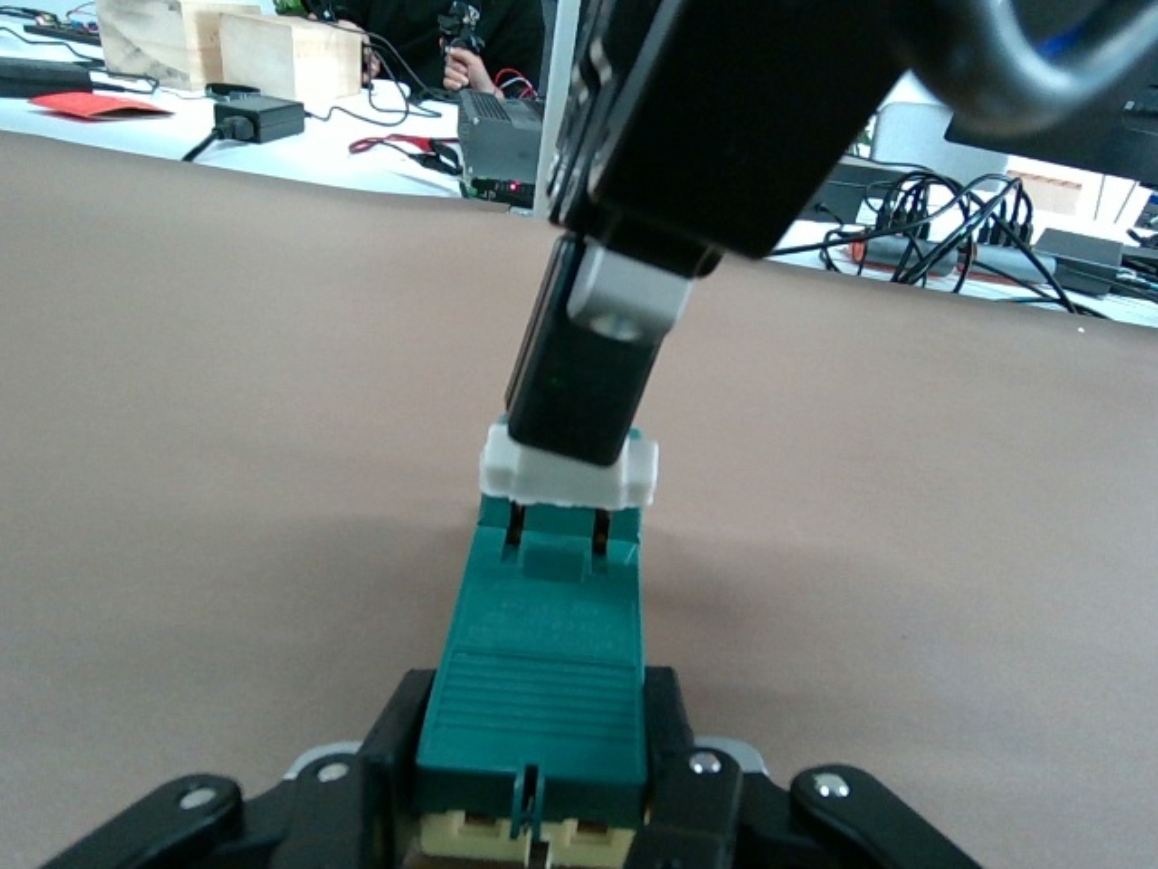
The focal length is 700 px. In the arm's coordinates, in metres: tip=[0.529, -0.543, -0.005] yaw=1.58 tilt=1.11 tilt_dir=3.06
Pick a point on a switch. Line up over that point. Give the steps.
Switch: at (540, 654)
Where the gripper would land: (540, 707)
Gap right in the picture ≈ -0.003 m
Gap up in the picture ≈ -0.008 m, after correcting for the viewing angle (in raw pixels, the point is above the landing spot)
Picture right, in the arm's axes = (cos(yaw), sin(yaw)) = (cos(1.58), sin(1.58)) = (-0.009, 1.000)
Picture up, in the arm's axes = (-sin(yaw), cos(yaw)) = (-1.000, -0.009)
Move = gap right × picture right + gap up × picture up = -0.003 × (-0.009, 1.000) + (-0.008) × (-1.000, -0.009) = (0.008, -0.003) m
Goal = tip + move = (0.529, -0.543) + (0.008, -0.003) = (0.537, -0.546) m
Distance to move = √(0.008² + (-0.003)²) = 0.009 m
Lined up to begin with (within 0.02 m)? 0.009 < 0.02, so yes
